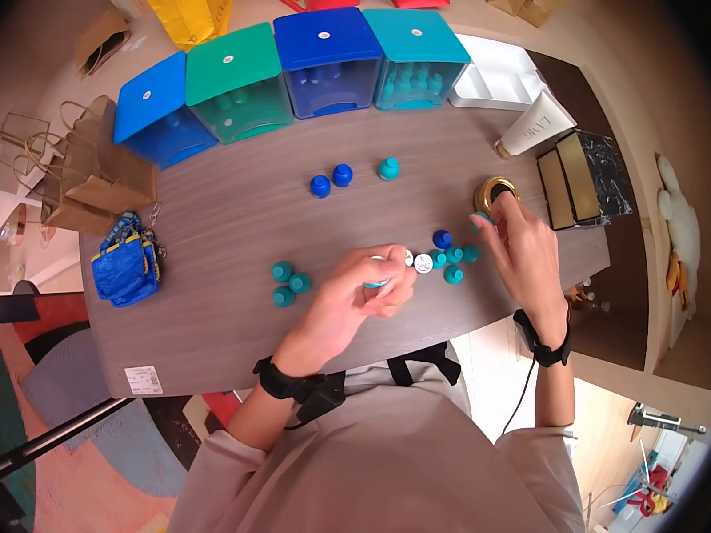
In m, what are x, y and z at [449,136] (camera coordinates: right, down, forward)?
(0.149, -0.200, 0.373)

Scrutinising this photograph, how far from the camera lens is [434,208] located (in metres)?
0.36

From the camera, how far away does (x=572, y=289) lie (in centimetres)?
75.6

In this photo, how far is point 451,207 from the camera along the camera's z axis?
0.37 meters

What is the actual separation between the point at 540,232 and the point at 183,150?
49.0 centimetres

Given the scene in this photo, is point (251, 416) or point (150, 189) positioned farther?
point (150, 189)

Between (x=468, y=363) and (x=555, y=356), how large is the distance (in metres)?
0.93

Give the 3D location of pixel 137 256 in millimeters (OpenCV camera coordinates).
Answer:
(-307, -14, 295)

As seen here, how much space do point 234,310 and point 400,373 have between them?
11.12 inches

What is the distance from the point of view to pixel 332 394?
0.837ft

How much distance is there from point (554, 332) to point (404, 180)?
279 millimetres

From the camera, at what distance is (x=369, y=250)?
0.796 ft

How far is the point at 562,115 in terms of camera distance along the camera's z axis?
22.6 centimetres

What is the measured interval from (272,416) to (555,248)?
38.6 centimetres

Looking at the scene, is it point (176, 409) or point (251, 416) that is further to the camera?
point (176, 409)

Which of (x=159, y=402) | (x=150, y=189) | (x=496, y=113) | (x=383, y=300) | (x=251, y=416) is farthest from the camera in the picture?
(x=159, y=402)

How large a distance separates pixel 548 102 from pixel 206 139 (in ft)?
1.58

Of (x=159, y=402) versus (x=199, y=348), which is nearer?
(x=199, y=348)

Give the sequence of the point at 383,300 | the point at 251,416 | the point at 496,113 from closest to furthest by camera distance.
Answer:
the point at 383,300 → the point at 251,416 → the point at 496,113

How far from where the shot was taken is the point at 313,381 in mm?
272

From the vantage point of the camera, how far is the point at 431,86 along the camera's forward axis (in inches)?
13.43

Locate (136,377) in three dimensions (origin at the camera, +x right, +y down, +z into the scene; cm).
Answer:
(-36.4, 19.1, 32.0)

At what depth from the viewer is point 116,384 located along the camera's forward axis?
313 millimetres
